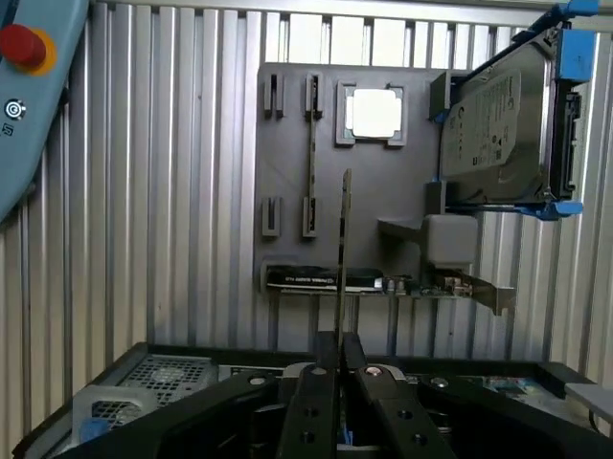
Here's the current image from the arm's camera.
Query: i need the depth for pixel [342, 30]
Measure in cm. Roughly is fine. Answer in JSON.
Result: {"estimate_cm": 35}
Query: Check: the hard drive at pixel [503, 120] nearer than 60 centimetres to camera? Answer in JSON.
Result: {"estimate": true}
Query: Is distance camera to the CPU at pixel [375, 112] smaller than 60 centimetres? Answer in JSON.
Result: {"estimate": true}
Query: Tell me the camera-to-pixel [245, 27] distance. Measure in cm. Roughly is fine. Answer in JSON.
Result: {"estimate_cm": 35}
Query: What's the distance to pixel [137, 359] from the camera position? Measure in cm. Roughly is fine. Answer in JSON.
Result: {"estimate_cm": 34}
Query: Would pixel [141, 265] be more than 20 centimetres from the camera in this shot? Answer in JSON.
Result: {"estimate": true}
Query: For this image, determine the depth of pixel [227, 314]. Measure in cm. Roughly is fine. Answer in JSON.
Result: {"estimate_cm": 37}
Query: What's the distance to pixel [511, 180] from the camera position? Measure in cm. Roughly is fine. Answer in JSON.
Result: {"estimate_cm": 24}
